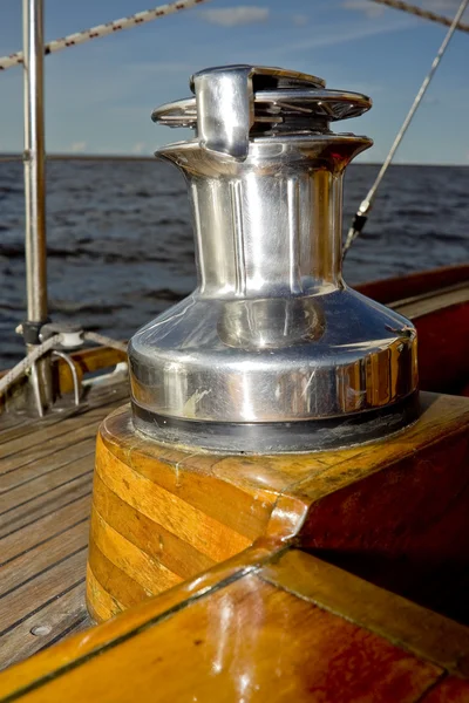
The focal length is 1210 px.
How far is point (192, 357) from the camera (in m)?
0.786
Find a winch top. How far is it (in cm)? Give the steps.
Pixel: (258, 106)
Edges: (153, 113), (371, 101)
Size in the image = √((371 - 153)² + (113 - 101)²) = 218 px
Actual size ≈ 14.0 cm
Distance from the camera = focal length × actual size / size in the image = 1210 × 14.0 / 218 = 77.7 cm
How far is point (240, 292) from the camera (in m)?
0.820
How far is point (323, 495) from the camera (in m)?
0.718
